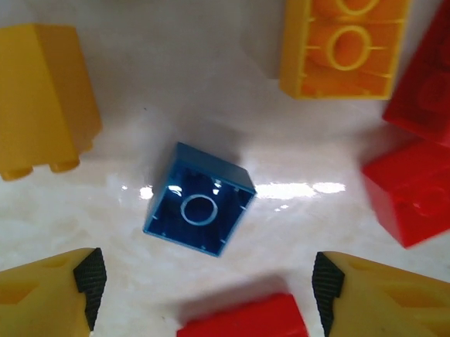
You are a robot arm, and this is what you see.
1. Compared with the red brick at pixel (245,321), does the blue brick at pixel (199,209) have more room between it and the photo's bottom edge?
Yes
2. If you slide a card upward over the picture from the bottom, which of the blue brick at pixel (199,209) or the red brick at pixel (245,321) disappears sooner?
The red brick
